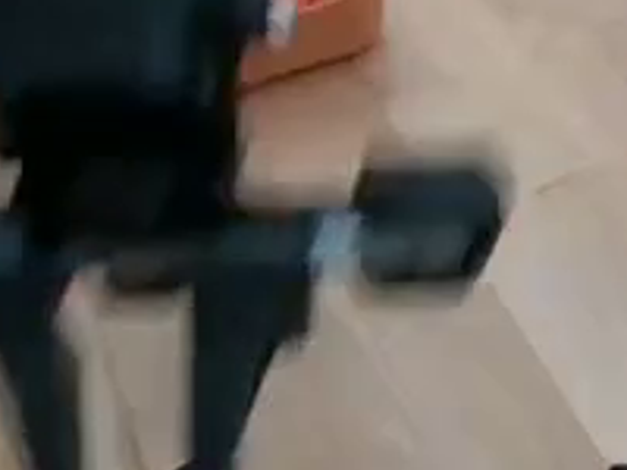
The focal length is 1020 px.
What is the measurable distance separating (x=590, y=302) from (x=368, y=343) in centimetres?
10.8

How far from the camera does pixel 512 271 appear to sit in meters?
0.50

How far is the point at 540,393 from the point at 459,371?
39 millimetres

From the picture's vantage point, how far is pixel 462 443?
17.44 inches

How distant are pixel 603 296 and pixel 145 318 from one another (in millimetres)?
227

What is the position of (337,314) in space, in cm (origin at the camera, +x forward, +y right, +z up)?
(50.1, 1.2, -4.0)

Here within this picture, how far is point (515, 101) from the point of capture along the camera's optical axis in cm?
58.1

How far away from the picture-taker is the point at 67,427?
0.827 feet

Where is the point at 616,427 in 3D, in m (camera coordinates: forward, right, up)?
(0.437, 0.133, -0.085)

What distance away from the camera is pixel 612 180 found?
1.742 ft

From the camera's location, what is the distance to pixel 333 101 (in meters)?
0.60

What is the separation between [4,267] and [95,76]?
0.196ft

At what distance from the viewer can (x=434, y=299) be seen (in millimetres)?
497

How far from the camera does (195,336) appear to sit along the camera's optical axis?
0.771 ft

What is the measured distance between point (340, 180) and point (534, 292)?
129 millimetres

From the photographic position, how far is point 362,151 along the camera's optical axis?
1.879 ft

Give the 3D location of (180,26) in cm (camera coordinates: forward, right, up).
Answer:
(20.7, -2.6, 4.1)

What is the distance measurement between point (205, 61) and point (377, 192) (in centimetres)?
5.2
